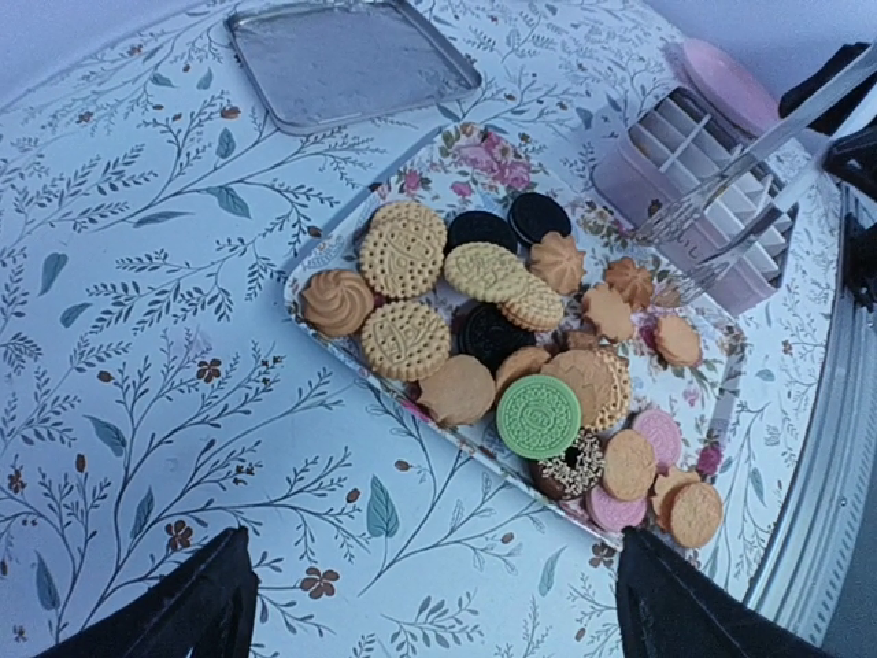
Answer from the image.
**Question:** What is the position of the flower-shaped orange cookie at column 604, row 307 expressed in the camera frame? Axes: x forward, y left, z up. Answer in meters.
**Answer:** 0.291, -0.111, 0.010

